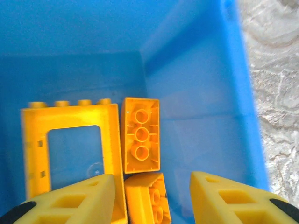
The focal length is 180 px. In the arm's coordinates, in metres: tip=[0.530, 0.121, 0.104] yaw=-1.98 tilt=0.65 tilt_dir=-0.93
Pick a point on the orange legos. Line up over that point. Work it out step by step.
Orange legos: pixel (140, 135)
Going straight down, the gripper lands at: (125, 163)
Gap right in the image: about 0.014 m
Gap up in the image: about 0.023 m
Image right, in the arm's axes = (cos(yaw), sin(yaw)) = (cos(-1.98), sin(-1.98)) = (-0.398, -0.917)
Image up, in the arm's axes = (-sin(yaw), cos(yaw)) = (0.917, -0.398)
Move = gap right * image right + gap up * image up = 0.014 * (-0.398, -0.917) + 0.023 * (0.917, -0.398) = (0.016, -0.022) m
Goal = tip + move = (0.530, 0.121) + (0.016, -0.022) = (0.546, 0.099) m
Length of the move = sqrt(0.016^2 + (-0.022)^2) = 0.027 m
Lined up before the move (within 0.02 m)? 0.027 >= 0.02, so no
